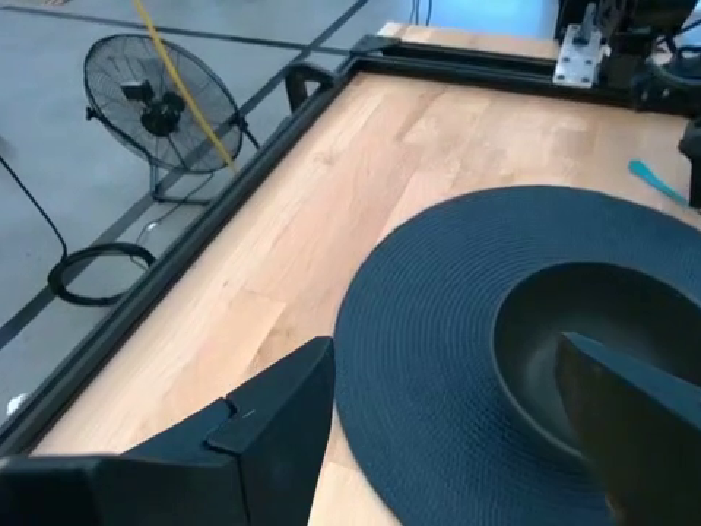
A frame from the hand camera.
<question>What's the distance to the surface at (675,189) from the camera position? In cm, please. Return JSON.</question>
<answer>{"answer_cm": 46.6}</answer>
<question>Which of the surface at (95,89) and the surface at (155,376) is the camera farther from? Return JSON.</question>
<answer>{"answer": "surface at (95,89)"}</answer>
<question>Work out how much farther the surface at (2,269) lies from the camera than the surface at (516,273) does. In cm, please. Return JSON.</question>
<answer>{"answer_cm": 137.9}</answer>
<question>Compute the depth of the surface at (397,173) in camera coordinates. In cm, please. Return JSON.</question>
<answer>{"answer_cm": 53.5}</answer>
<question>what is distance of the surface at (139,336) to the camera
In cm, please. Return JSON.</question>
<answer>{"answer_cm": 42.1}</answer>
